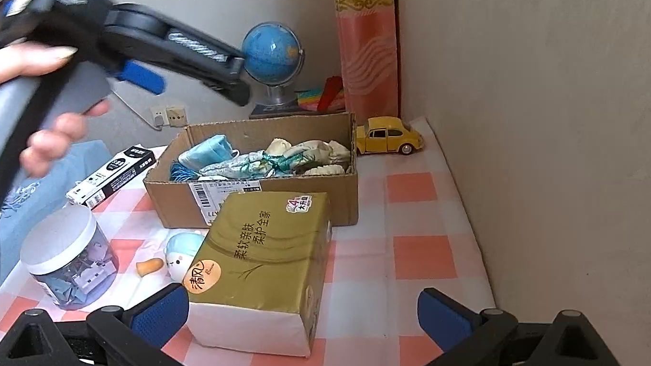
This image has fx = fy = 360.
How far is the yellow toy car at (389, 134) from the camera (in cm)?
49.0
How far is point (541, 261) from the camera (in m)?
0.19
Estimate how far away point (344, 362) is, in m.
0.24
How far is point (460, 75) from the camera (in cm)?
35.4
